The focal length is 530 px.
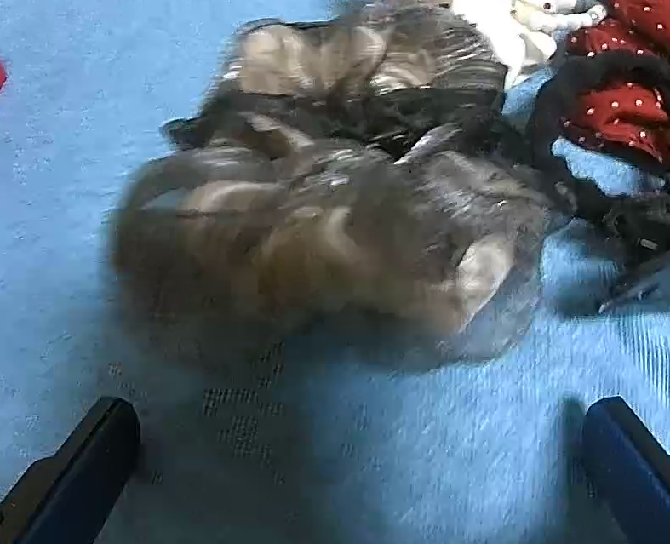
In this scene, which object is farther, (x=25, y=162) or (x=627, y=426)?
(x=25, y=162)

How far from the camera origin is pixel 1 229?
0.146 m

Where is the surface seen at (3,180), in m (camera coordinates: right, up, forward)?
(-0.118, 0.031, 0.157)

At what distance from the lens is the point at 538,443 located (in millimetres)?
105

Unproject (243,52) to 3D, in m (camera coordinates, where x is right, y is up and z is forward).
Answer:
(-0.022, 0.051, 0.114)

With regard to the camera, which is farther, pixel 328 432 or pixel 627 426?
pixel 328 432

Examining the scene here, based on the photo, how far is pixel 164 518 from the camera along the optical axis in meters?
0.101

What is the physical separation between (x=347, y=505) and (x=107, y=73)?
0.574ft

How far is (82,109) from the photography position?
0.563 feet

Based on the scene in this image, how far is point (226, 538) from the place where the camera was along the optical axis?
9.9 cm

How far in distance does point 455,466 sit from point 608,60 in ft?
0.410

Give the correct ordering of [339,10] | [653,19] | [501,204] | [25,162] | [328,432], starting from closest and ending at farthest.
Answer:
[501,204] < [328,432] < [653,19] < [25,162] < [339,10]

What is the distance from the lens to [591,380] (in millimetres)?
111

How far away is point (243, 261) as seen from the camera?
0.260 feet

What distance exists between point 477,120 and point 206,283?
0.059 metres

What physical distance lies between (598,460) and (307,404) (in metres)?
0.064

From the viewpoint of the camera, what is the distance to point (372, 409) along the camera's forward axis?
0.112 metres

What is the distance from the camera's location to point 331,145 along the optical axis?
0.090 m

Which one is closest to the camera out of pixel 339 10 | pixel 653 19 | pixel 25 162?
pixel 653 19

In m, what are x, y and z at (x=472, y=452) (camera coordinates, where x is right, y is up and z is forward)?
(0.029, -0.039, 0.105)

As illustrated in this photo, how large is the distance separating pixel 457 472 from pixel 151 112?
14.6cm

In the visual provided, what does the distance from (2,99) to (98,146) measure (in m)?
0.074

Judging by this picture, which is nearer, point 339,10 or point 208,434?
point 208,434
